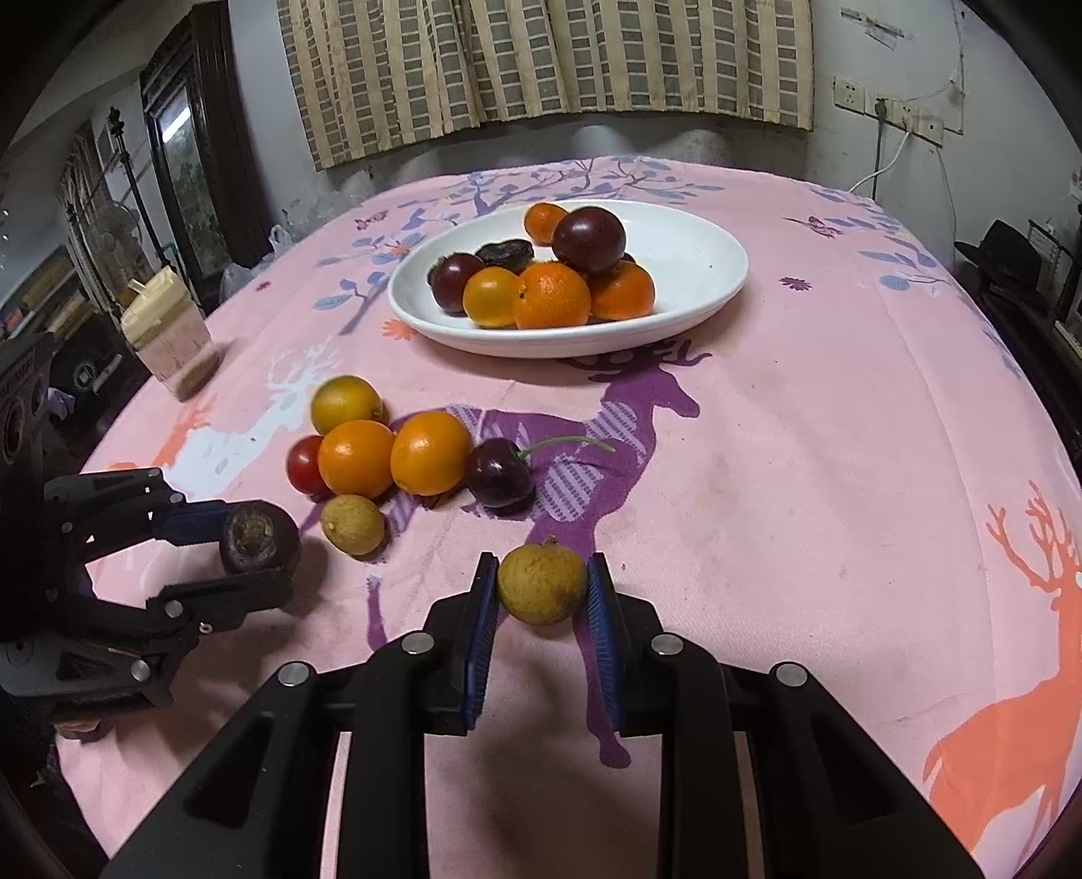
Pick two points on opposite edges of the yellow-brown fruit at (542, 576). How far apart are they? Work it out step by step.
Real size ≈ 2.5 cm
Edges: (542, 542), (542, 626)
Apparent size = 626 - 542 = 84 px
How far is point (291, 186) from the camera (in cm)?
110.9
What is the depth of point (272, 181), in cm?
109.6
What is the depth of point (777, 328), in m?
0.222
